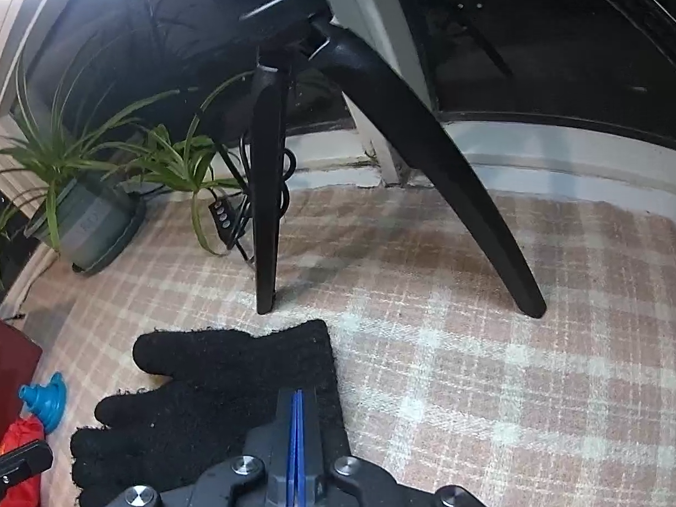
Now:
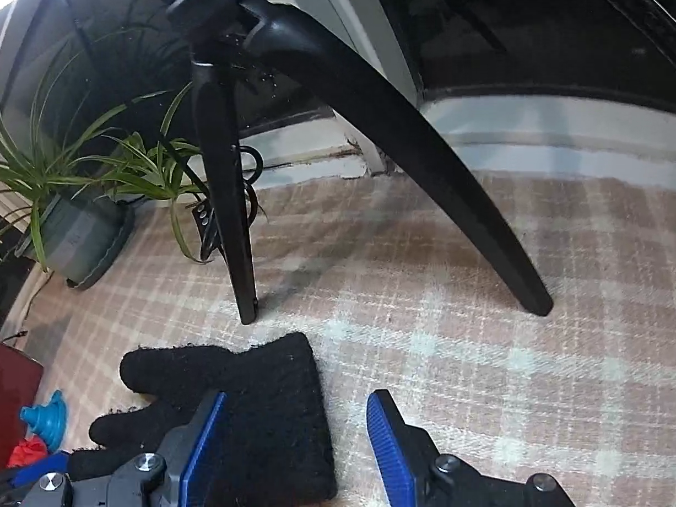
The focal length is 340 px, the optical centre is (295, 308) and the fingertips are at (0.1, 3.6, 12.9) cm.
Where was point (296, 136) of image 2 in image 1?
[316, 144]
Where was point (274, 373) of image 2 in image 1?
[295, 354]
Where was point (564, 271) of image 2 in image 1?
[557, 281]
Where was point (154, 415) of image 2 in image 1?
[167, 396]
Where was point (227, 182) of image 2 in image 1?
[271, 176]
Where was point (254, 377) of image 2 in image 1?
[273, 359]
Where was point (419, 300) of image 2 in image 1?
[427, 299]
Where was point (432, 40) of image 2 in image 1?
[448, 64]
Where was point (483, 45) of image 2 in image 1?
[494, 72]
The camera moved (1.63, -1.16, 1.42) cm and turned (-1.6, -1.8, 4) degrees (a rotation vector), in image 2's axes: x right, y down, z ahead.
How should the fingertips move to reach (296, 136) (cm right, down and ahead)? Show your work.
In image 1: (316, 144)
Lens distortion: large, but it mostly cancels out here
Without the rotation = (316, 144) rotated by (1.6, 1.8, -4) degrees = (315, 130)
Shift in x = 315 - 296 = 19 px
Pixels from centre = 315 - 295 = 20 px
Depth = (focal length × move right - pixels from centre × move ahead) / shift = (340 × 1.63 - 20 × 1.42) / 19 = (554.2 - 28.4) / 19 = 525.8 / 19 = 27.7 cm
Right of the camera ≈ 0.1 cm
Down from the camera ≈ -15.4 cm
From the fingertips = (right, down, depth) - fingertips = (0.1, -15.4, 27.7) - (0.1, 3.6, 12.9) = (0.0, -19.0, 14.8) cm
Is that point where the fingertips would close? no
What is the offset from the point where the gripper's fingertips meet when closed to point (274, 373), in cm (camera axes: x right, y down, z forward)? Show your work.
In image 1: (295, 354)
Lens distortion: small
Without the rotation = (295, 354) rotated by (1.6, 1.8, -4) degrees = (309, 344)
Shift in x = 309 - 274 = 35 px
Pixels from centre = 309 - 295 = 14 px
Depth = (focal length × move right - pixels from centre × move ahead) / shift = (340 × 1.63 - 14 × 1.42) / 35 = (554.2 - 19.88) / 35 = 534.32 / 35 = 15.3 cm
Right of the camera = (x - centre x) × depth / focal length = (274 - 295) × 15.3 / 340 = -0.9 cm
Down from the camera = (y - centre y) × depth / focal length = (373 - 308) × 15.3 / 340 = 2.9 cm
From the fingertips = (right, down, depth) - fingertips = (-0.9, 2.9, 15.3) - (0.1, 3.6, 12.9) = (-1.0, -0.7, 2.4) cm
Is that point where the fingertips would close? no
